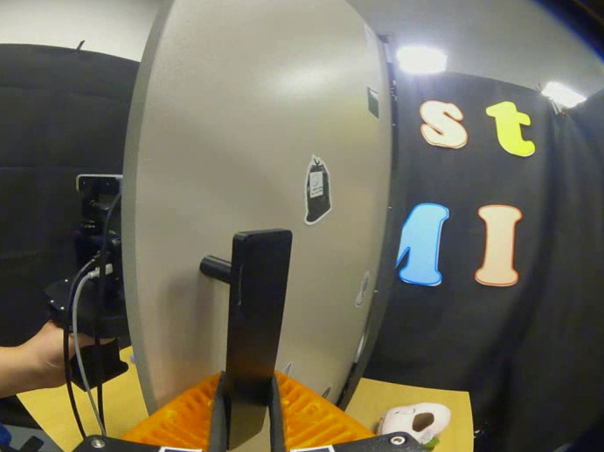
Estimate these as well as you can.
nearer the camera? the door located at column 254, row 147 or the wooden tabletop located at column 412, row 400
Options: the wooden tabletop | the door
the door
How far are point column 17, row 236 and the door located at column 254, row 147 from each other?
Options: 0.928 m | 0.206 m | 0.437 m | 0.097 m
0.928 m
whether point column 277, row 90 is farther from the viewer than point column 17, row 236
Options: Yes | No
No
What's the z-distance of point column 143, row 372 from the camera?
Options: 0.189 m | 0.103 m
0.103 m
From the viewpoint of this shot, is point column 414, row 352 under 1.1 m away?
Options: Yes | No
Yes
